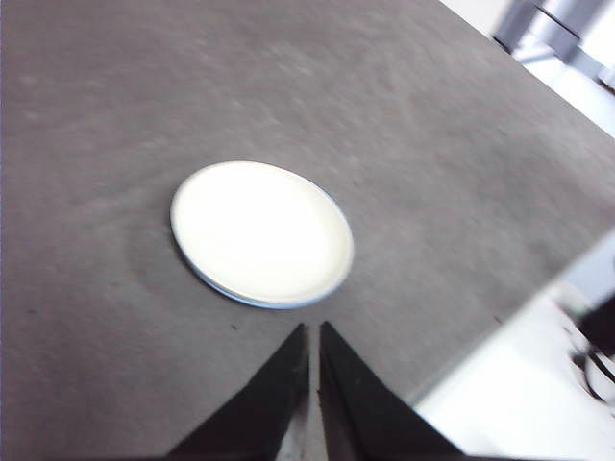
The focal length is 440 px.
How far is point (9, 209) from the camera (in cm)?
45.2
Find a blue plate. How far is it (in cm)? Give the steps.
Pixel: (274, 303)
Edge pixels: (171, 203), (350, 267)
Size in the image = √((350 − 171)² + (267 − 203)²) = 190 px
Actual size ≈ 21.4 cm
Distance = focal length × actual size ÷ size in the image = 440 × 21.4 ÷ 190 = 49.6 cm
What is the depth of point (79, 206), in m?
0.477
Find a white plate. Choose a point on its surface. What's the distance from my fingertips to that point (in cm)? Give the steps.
Where the fingertips would meet: at (318, 335), depth ≈ 12.3 cm
White plate: at (261, 231), depth ≈ 51.8 cm
Forward = object depth − fingertip depth = 51.8 − 12.3 = 39.5 cm
Right of the fingertips ≈ -6.4 cm
Down from the fingertips ≈ -2.9 cm
Straight-line distance = √(forward² + right² + down²) = √(39.5² + (-6.4)² + (-2.9)²) = 40.1 cm
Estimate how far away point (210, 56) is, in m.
0.714
